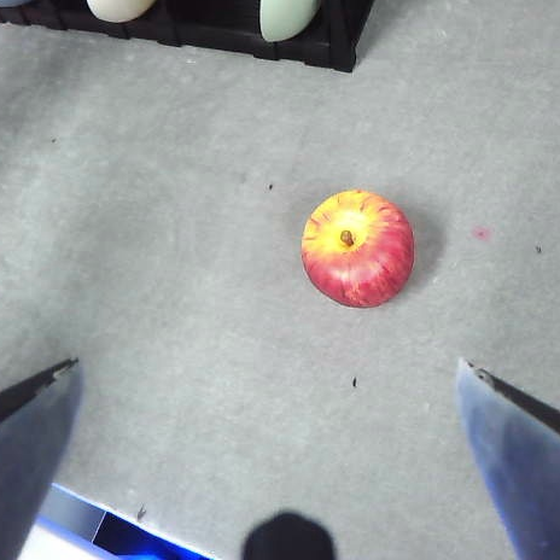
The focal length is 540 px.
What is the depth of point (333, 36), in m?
0.42
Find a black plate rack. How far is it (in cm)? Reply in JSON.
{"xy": [202, 13], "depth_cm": 49.2}
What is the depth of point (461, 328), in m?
0.35
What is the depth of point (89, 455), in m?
0.38
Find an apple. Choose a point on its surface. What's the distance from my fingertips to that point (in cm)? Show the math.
Where the fingertips would meet: pixel (281, 373), depth ≈ 13.4 cm
Apple: pixel (357, 237), depth ≈ 33.2 cm
Forward = object depth − fingertip depth = 33.2 − 13.4 = 19.8 cm
Right of the fingertips ≈ 4.6 cm
Down from the fingertips ≈ -4.5 cm
Distance = √(forward² + right² + down²) = √(19.8² + 4.6² + (-4.5)²) = 20.8 cm
